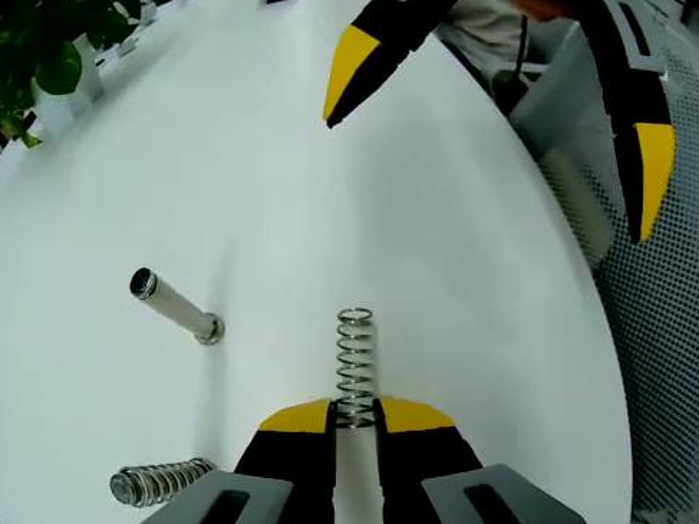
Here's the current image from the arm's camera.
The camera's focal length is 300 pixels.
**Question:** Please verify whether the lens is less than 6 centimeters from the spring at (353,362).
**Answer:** No

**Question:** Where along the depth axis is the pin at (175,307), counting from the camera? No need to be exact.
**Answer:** Estimated at 11 centimeters.

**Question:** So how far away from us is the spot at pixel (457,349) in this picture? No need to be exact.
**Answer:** The spot at pixel (457,349) sits about 13 centimeters away.

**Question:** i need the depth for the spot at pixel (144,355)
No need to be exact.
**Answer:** Maybe 14 centimeters.

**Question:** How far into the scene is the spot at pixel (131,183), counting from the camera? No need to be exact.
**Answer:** Depth: 21 centimeters.

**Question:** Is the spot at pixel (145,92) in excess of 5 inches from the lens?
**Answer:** Yes

